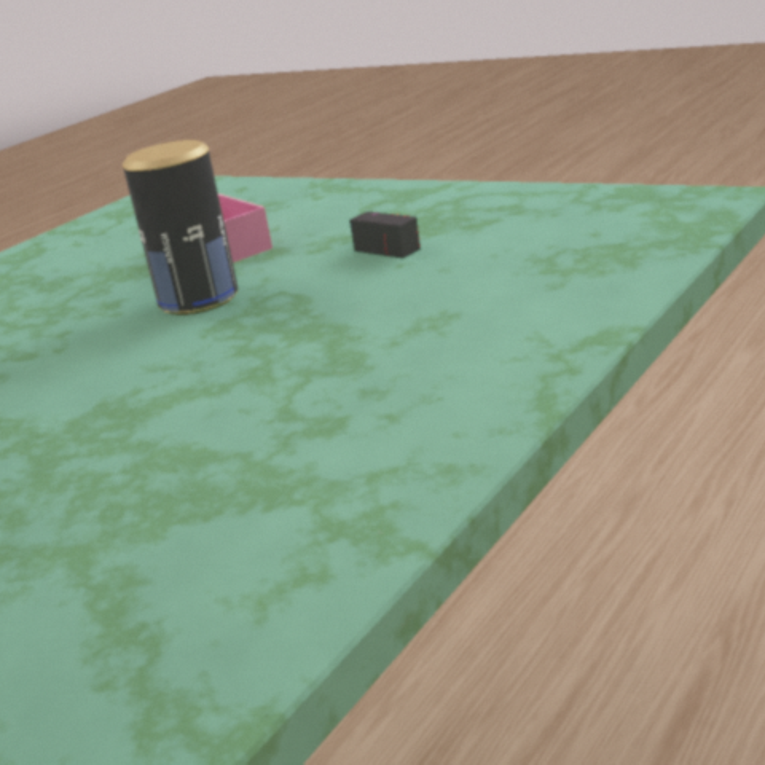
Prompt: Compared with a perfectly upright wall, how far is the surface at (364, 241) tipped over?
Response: 0 degrees.

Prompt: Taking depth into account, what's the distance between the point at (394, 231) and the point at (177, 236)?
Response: 18 centimeters.

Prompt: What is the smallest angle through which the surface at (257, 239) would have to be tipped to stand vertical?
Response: 0 degrees.

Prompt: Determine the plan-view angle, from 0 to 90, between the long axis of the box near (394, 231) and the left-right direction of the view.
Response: 42 degrees.

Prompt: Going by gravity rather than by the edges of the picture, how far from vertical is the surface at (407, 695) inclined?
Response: 90 degrees.

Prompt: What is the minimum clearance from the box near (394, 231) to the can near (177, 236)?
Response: 11 centimeters.

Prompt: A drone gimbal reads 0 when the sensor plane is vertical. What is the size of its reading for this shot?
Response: 26 degrees.

